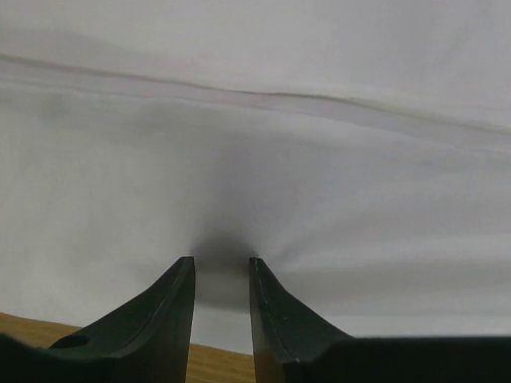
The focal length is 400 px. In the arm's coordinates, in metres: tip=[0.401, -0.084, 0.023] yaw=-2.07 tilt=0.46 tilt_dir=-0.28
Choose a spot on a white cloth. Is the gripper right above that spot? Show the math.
White cloth: pixel (404, 225)
Where the gripper would land: (222, 257)
Gap right in the picture ≈ 0.065 m
Gap up in the picture ≈ 0.018 m
Picture right, in the arm's axes = (cos(yaw), sin(yaw)) = (cos(-2.07), sin(-2.07)) = (-0.479, -0.878)
Picture up, in the arm's axes = (-sin(yaw), cos(yaw)) = (0.878, -0.479)
Move = gap right · picture right + gap up · picture up = 0.065 · (-0.479, -0.878) + 0.018 · (0.878, -0.479) = (-0.015, -0.066) m
Goal = tip + move = (0.401, -0.084) + (-0.015, -0.066) = (0.386, -0.150) m
Length of the move = √((-0.015)² + (-0.066)²) = 0.068 m
Lined up (within 0.02 m)? 0.068 ≥ 0.02, so no
